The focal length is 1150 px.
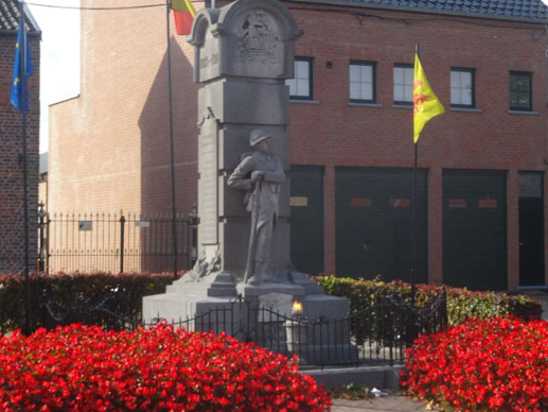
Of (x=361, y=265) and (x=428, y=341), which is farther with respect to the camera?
(x=361, y=265)

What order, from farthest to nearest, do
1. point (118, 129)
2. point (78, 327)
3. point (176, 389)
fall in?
1. point (118, 129)
2. point (78, 327)
3. point (176, 389)

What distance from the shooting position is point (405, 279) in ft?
90.1

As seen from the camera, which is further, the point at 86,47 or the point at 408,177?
the point at 86,47

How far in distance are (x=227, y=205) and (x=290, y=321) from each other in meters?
1.61

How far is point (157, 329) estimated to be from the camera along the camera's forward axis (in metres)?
11.7

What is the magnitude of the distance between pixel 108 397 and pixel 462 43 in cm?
2088

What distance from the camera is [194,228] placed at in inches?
1019

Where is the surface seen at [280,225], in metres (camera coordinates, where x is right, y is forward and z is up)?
(0.08, 14.22, -0.24)

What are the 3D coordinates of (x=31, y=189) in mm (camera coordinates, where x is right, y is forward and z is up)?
(-5549, 26858, 382)

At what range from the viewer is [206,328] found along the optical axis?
13.3m

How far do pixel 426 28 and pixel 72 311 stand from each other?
14707 mm

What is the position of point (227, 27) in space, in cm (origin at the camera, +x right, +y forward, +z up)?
(-57, 1407, 218)

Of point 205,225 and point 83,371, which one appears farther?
point 205,225

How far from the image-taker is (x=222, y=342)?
1102 centimetres

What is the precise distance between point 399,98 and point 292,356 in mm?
17048

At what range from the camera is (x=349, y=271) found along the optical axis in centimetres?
2734

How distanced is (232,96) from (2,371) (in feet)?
18.1

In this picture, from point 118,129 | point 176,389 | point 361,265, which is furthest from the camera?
point 118,129

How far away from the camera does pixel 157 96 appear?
29596 millimetres

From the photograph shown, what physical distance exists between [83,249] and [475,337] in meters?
22.2

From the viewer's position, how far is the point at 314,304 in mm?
13723

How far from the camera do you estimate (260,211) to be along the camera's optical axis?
13.8 meters
